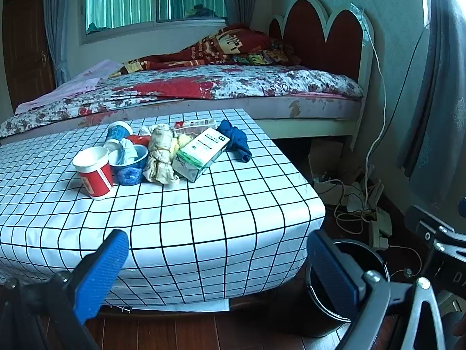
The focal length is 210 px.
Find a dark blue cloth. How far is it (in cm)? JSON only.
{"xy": [238, 138], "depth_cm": 45.3}
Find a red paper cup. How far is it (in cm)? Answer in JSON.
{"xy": [85, 160], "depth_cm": 33.2}
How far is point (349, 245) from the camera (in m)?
0.460
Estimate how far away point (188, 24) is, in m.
1.783
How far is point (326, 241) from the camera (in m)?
0.094
